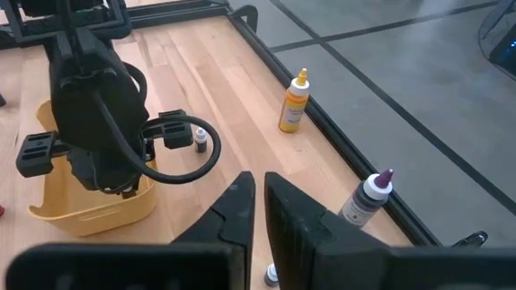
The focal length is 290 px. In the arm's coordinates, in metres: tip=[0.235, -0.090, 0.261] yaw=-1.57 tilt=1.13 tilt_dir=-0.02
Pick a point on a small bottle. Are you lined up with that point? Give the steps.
Small bottle: pixel (369, 197)
Where the gripper would land if it went straight down: below the image
Gap right in the image ≈ 0.162 m
Gap up in the image ≈ 0.126 m
Image right, in the arm's axes = (cos(yaw), sin(yaw)) = (cos(-1.57), sin(-1.57)) = (0.001, -1.000)
Image up, in the arm's axes = (-sin(yaw), cos(yaw)) = (1.000, 0.001)
Move = gap right · image right + gap up · image up = 0.162 · (0.001, -1.000) + 0.126 · (1.000, 0.001) = (0.126, -0.162) m
New position = tip + move = (0.235, -0.090) + (0.126, -0.162) = (0.361, -0.252) m
Length of the move = √(0.126² + (-0.162)²) = 0.205 m
Lined up (within 0.02 m)? 0.205 ≥ 0.02, so no
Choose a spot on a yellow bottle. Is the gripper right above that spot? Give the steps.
Yellow bottle: pixel (297, 92)
Where the gripper would land if it went straight down: below the image
Gap right in the image ≈ 0.104 m
Gap up in the image ≈ 0.306 m
Image right, in the arm's axes = (cos(yaw), sin(yaw)) = (cos(-1.57), sin(-1.57)) = (0.001, -1.000)
Image up, in the arm's axes = (-sin(yaw), cos(yaw)) = (1.000, 0.001)
Move = gap right · image right + gap up · image up = 0.104 · (0.001, -1.000) + 0.306 · (1.000, 0.001) = (0.306, -0.104) m
New position = tip + move = (0.235, -0.090) + (0.306, -0.104) = (0.541, -0.194) m
Length of the move = √(0.306² + (-0.104)²) = 0.323 m
Lined up (within 0.02 m)? 0.323 ≥ 0.02, so no
